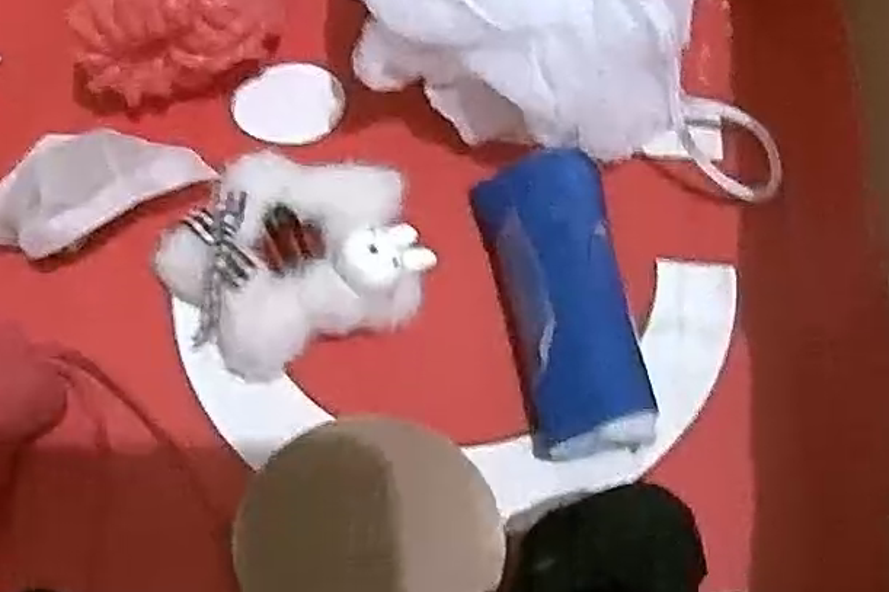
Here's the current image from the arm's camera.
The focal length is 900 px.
Along the viewing direction, how far away is the blue roll located at 541,214, in centimeters? Number only. -> 20.1
Not the length, the width: how wide is the blue roll located at 541,214, in centimeters? Number only. -> 2.6
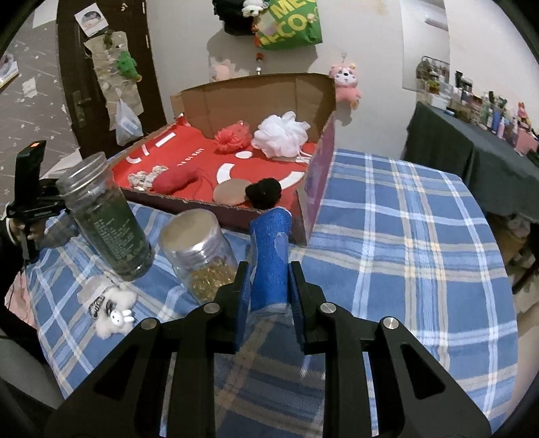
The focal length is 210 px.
Along the viewing direction, how far away is the blue foam roll located at 270,230, in centimeters? Number only. -> 12.5
Not the length, the width: how wide is the blue foam roll located at 270,230, in centimeters? Number only. -> 2.1
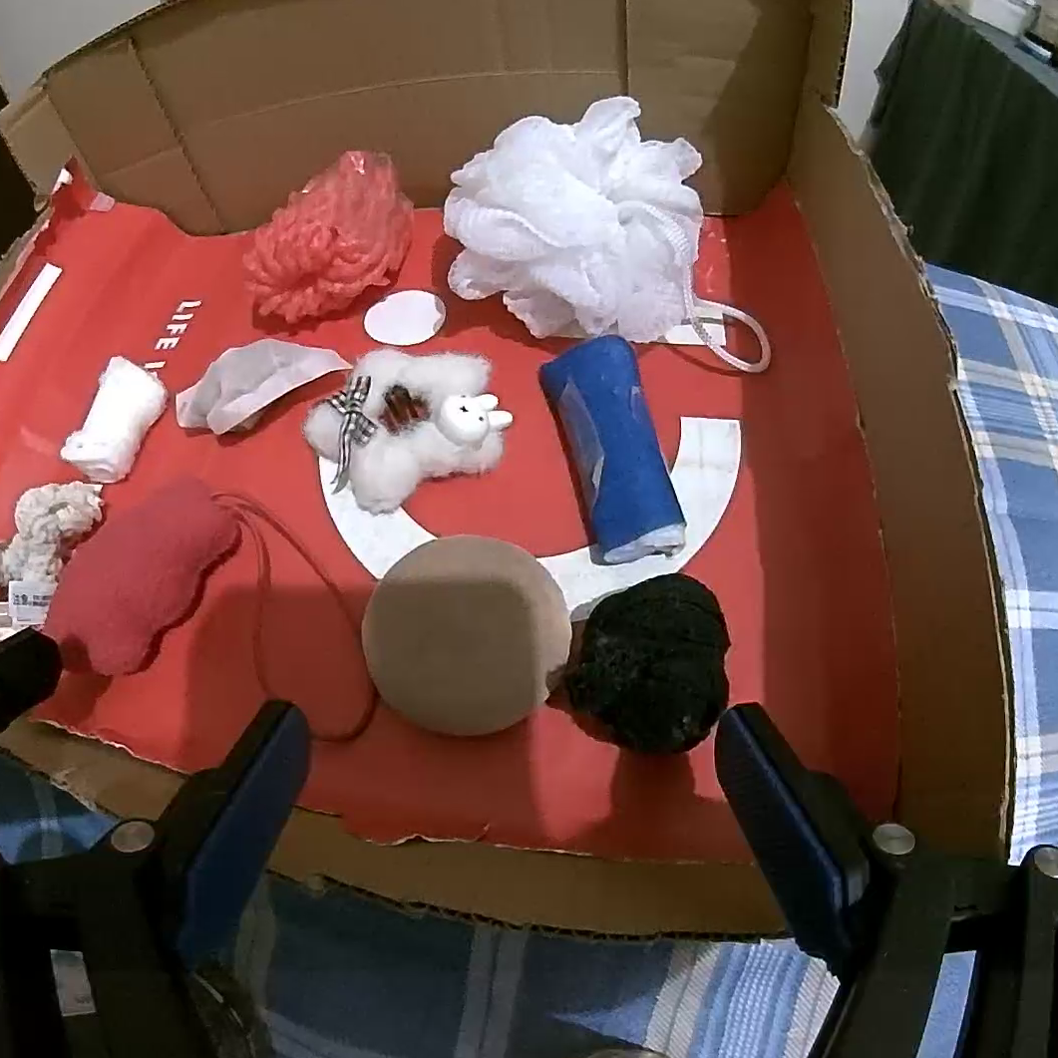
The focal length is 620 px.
Along the viewing direction, how far away is the fluffy white bunny clip located at 405,421, in centimeters? Number only. -> 18.3
Not the length, the width: how wide is the black pompom located at 649,664, in centimeters? Number only. -> 3.4
